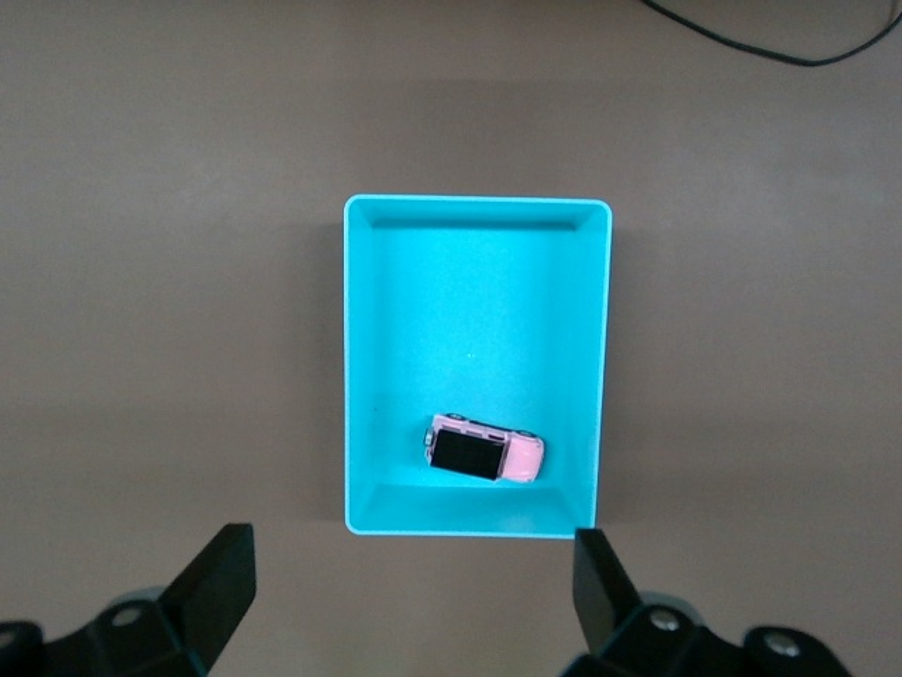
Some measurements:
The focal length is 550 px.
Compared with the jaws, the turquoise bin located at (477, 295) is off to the right.
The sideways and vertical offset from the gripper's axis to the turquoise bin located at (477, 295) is 3.9cm to the right and 5.9cm up.
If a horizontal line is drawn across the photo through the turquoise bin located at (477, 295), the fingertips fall below it.
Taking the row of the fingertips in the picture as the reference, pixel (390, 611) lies below it.
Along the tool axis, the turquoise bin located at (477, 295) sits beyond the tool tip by 43.5cm.
